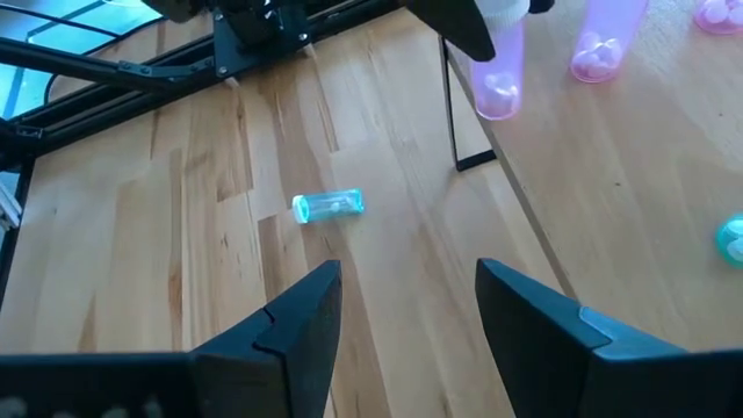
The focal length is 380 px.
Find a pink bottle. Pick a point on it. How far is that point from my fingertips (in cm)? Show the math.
Where the fingertips would meet: pixel (415, 273), depth ≈ 10.9 cm
Pink bottle: pixel (615, 17), depth ≈ 17.7 cm
Forward = object depth - fingertip depth = 17.7 - 10.9 = 6.8 cm
Right of the fingertips ≈ 10.2 cm
Down from the fingertips ≈ -10.9 cm
Distance = √(forward² + right² + down²) = √(6.8² + 10.2² + (-10.9)²) = 16.4 cm
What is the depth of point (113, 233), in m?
0.416
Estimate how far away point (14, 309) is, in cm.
40.6
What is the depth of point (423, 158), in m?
0.359
